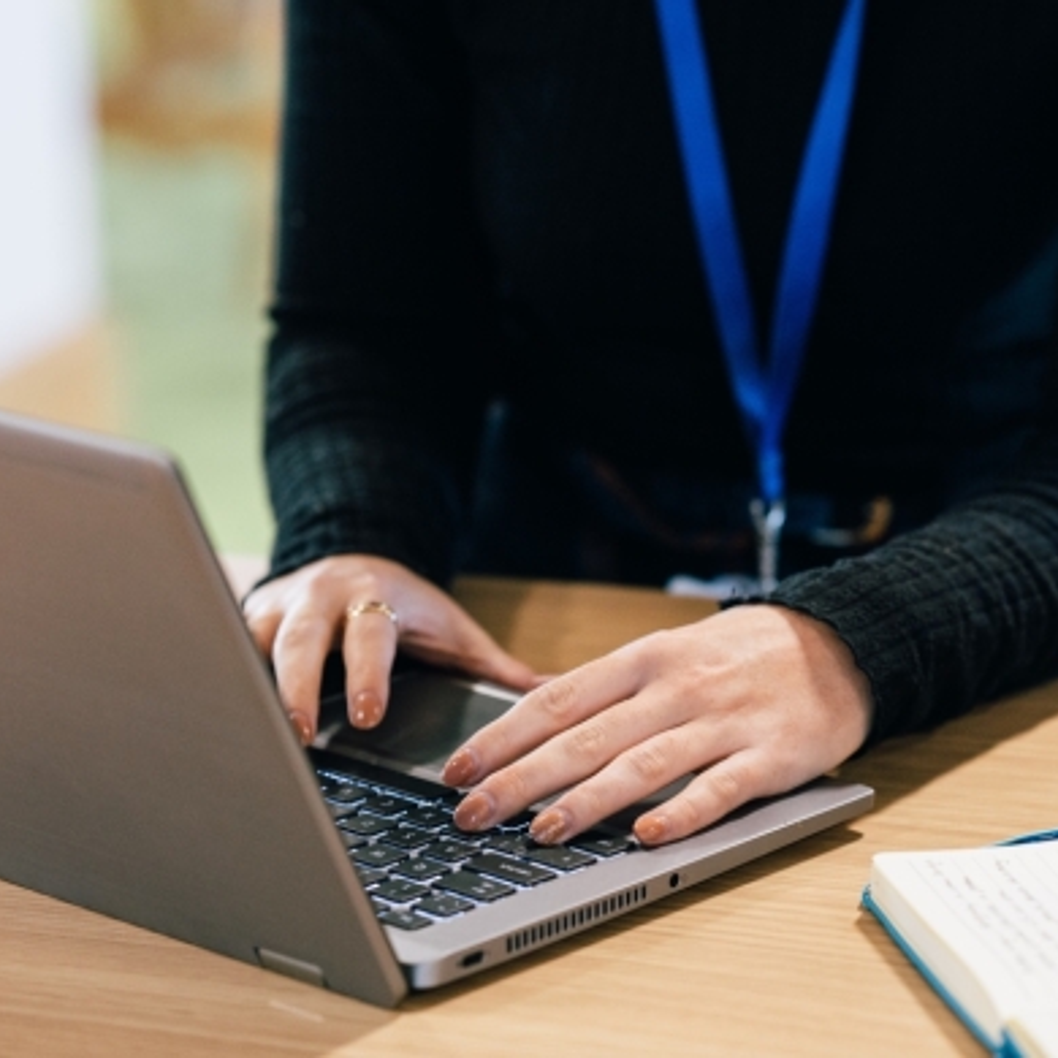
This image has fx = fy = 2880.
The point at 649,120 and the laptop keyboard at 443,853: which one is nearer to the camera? The laptop keyboard at 443,853
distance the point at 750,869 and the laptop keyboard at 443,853 Approximately 0.116 m
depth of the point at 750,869 Approximately 1.074 m
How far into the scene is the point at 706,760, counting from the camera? Approximately 1.105 m
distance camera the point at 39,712 Approximately 0.969 m
